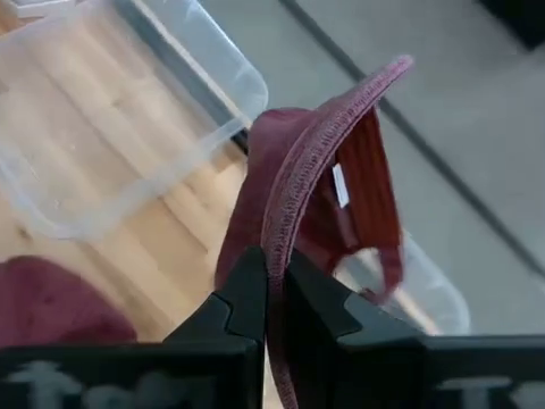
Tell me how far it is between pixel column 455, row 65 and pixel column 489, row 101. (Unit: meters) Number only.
0.26
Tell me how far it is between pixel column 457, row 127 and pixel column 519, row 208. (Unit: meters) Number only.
0.48
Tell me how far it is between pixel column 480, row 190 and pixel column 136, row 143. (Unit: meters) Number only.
1.77
